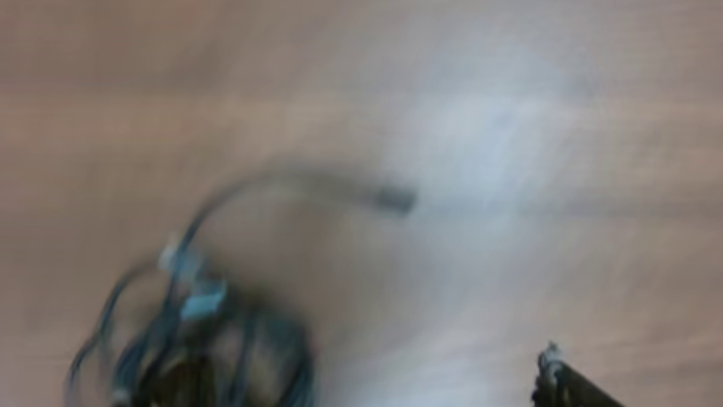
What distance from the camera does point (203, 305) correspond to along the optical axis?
1.233 feet

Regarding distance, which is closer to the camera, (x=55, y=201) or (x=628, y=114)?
(x=628, y=114)

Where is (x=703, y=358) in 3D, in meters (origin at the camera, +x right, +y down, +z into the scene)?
(0.245, 0.111, 0.359)

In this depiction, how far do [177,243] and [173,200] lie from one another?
1.21 inches

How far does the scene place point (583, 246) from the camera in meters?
0.360

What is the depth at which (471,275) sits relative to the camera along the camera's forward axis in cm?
36.5

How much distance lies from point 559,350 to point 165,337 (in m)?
0.283

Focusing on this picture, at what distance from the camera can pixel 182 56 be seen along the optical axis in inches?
14.51

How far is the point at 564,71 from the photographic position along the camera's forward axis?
35.5 cm

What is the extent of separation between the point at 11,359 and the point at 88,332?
0.061m

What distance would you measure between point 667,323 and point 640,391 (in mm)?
53

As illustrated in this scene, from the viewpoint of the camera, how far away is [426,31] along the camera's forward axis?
1.177ft

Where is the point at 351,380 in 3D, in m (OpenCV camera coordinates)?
(-0.006, 0.127, 0.373)

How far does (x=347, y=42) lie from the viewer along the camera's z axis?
0.362m

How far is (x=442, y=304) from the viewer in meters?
0.367

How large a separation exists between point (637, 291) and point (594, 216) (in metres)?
0.062

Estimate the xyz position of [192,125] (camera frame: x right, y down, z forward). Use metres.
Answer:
(-0.119, -0.055, 0.370)

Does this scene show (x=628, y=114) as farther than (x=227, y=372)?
No

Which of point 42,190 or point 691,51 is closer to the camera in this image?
point 691,51

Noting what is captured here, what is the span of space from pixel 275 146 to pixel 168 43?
0.104 meters

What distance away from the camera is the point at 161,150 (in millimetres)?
372
